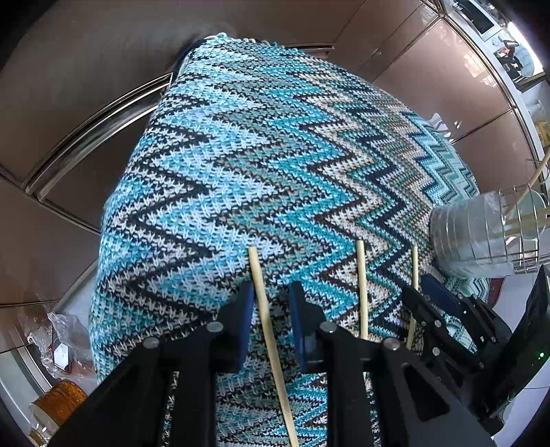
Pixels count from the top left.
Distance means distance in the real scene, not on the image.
- pixel (x=435, y=336)–pixel (x=308, y=314) distance: 0.112 m
- distance from pixel (x=311, y=178) to pixel (x=216, y=72): 0.131 m
- distance from pixel (x=309, y=183) to the chopstick near (x=266, y=319): 0.096 m
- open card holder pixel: open card holder not found
- the zigzag knitted cloth near (x=261, y=165) depth value: 0.138 m
